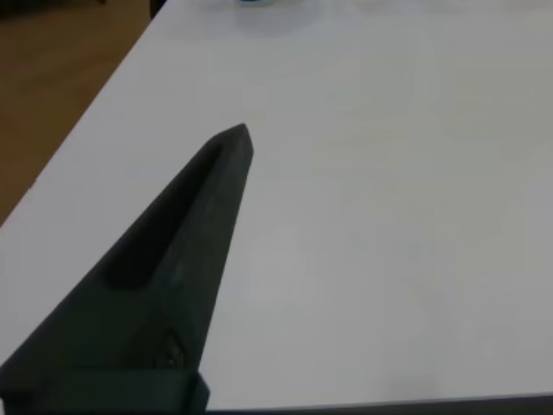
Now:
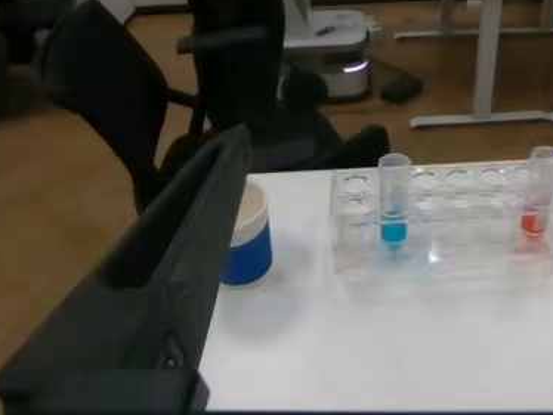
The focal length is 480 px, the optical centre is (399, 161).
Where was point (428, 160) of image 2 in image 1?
hidden
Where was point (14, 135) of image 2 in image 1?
[34, 27]
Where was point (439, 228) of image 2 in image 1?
out of view
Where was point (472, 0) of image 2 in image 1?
out of view
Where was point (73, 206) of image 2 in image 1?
[96, 85]
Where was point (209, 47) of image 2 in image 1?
out of view
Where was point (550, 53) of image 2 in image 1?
out of view
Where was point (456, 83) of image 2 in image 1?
out of view
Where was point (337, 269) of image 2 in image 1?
out of view
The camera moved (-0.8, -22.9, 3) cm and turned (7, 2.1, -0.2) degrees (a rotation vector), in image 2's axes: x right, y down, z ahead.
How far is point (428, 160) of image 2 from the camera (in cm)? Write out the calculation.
In image 1: hidden, so can't triangulate
Estimated depth ≈ 182.4 cm
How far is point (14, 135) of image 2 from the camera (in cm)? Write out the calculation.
In image 1: (34, 27)
Lens distortion: too large to triangulate
Estimated depth ≈ 204.6 cm
